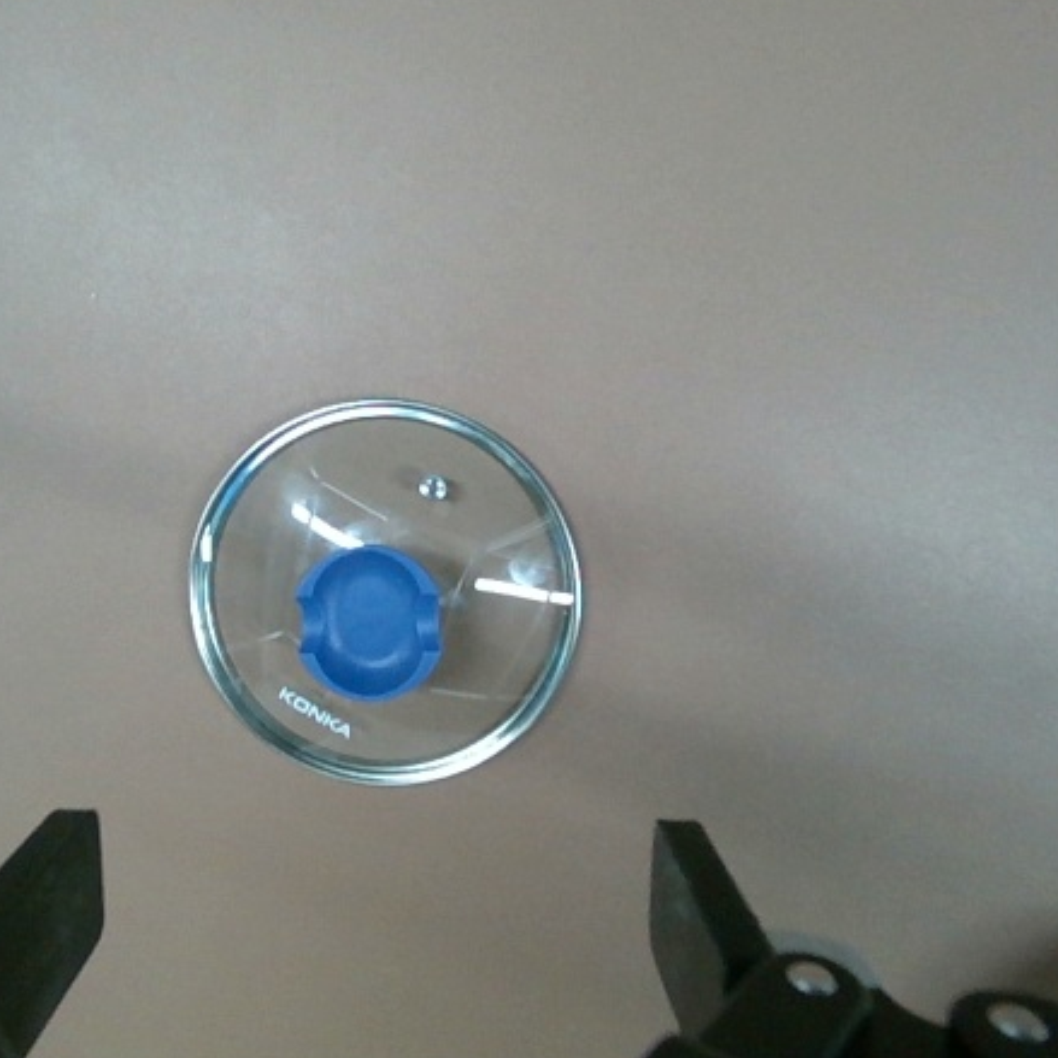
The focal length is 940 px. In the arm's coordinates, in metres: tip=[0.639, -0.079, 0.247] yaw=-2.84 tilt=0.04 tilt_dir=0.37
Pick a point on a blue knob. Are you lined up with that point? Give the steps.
Blue knob: pixel (367, 598)
Going straight down, the gripper lands at: (432, 634)
Offset right in the picture ≈ -0.025 m
Offset up in the picture ≈ 0.014 m
Picture right, in the arm's axes = (cos(yaw), sin(yaw)) = (cos(-2.84), sin(-2.84)) = (-0.955, -0.297)
Picture up, in the arm's axes = (-sin(yaw), cos(yaw)) = (0.297, -0.955)
Move = offset right * picture right + offset up * picture up = -0.025 * (-0.955, -0.297) + 0.014 * (0.297, -0.955) = (0.028, -0.006) m
Target = tip + move = (0.639, -0.079) + (0.028, -0.006) = (0.667, -0.085) m
Length of the move = sqrt(0.028^2 + (-0.006)^2) = 0.029 m
Lined up (within 0.02 m)? 0.029 >= 0.02, so no
